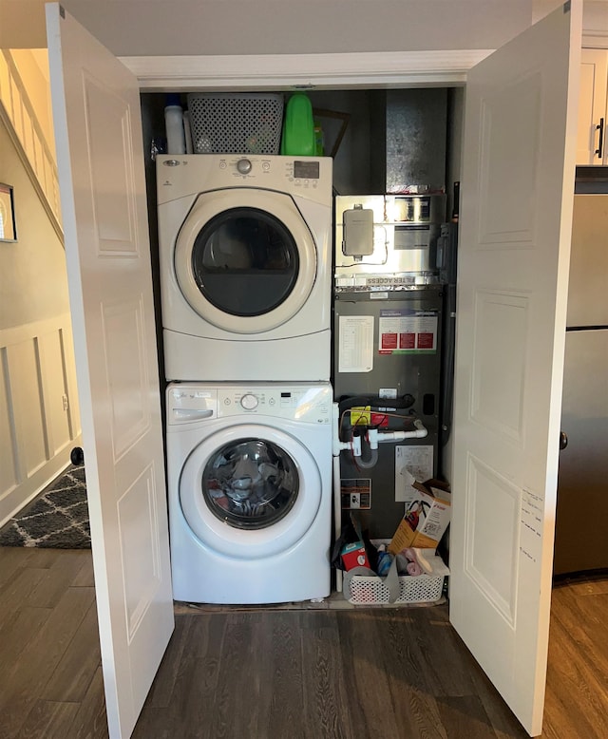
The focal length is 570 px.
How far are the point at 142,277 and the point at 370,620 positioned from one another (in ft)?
4.91

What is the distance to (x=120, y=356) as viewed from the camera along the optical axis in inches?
61.6

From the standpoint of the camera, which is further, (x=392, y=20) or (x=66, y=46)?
(x=392, y=20)

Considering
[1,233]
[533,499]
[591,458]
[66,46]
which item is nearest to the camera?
[66,46]

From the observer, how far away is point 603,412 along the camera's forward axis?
220 cm

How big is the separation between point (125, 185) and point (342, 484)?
1437mm

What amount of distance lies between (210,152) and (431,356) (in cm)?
115

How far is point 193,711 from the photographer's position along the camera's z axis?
1.74 meters

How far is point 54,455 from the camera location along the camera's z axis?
135 inches

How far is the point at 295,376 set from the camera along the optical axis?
7.09 ft

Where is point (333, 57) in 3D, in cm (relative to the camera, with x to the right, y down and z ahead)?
(9, -99, 181)

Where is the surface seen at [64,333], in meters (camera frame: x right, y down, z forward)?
(-1.48, -0.22, 3.54)

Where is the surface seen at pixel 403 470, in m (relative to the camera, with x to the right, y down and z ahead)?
(0.42, 0.43, 2.41)

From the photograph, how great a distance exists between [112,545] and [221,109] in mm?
1529

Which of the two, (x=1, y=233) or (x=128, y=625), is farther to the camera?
(x=1, y=233)

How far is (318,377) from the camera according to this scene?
7.09 feet

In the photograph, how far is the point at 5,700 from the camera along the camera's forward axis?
5.85 feet

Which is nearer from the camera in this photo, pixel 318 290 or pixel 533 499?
pixel 533 499

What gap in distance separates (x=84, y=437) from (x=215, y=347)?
32.1 inches

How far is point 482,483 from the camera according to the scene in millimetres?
1823

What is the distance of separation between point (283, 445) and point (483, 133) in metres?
1.22

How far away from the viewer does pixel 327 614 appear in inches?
87.0

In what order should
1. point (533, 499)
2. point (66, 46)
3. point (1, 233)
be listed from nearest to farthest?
point (66, 46)
point (533, 499)
point (1, 233)
